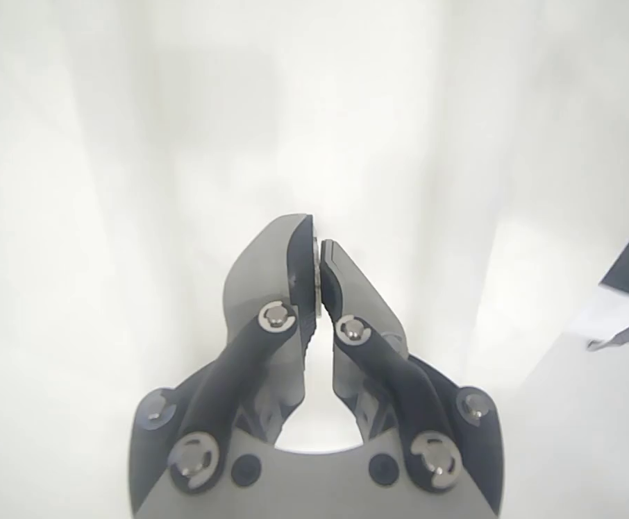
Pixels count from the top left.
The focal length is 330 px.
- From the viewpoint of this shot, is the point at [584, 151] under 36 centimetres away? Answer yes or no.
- Yes
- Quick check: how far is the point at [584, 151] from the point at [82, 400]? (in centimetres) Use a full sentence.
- Between the point at [584, 151] and the point at [82, 400], the distance is 41.8 centimetres.
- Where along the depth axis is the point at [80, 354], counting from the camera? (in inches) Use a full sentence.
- The depth of the point at [80, 354] is 9.7 inches.
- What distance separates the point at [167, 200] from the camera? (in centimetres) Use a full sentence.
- Along the camera's viewing axis, the point at [167, 200] is 19.7 centimetres out.
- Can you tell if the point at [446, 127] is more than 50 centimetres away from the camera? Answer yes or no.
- No
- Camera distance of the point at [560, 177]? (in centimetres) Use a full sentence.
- The depth of the point at [560, 177] is 21.6 centimetres.
